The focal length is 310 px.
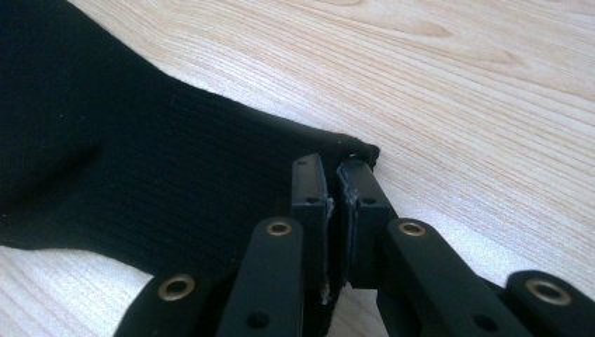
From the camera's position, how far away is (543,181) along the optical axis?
0.122m

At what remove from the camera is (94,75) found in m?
0.138

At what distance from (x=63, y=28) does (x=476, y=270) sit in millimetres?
225

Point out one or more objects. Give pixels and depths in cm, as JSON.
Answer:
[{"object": "sock", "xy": [139, 183], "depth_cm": 10.0}]

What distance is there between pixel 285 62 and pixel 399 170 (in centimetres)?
7.7

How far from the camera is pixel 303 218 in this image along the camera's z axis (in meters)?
0.079

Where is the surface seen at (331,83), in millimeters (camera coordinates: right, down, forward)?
(17, -41, 147)

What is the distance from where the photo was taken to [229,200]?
0.097 metres

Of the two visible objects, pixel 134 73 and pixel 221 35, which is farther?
pixel 221 35

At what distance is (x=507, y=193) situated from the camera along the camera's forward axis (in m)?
0.121

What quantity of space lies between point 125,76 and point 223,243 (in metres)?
0.097

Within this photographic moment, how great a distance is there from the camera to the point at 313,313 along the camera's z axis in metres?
0.084

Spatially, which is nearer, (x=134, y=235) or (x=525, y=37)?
(x=134, y=235)

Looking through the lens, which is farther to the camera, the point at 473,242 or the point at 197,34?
the point at 197,34

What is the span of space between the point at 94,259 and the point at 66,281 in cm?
1.4

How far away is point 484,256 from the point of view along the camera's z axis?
111 mm

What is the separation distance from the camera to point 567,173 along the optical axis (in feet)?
0.405

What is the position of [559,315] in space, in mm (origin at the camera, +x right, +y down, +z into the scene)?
(43, 24, 49)
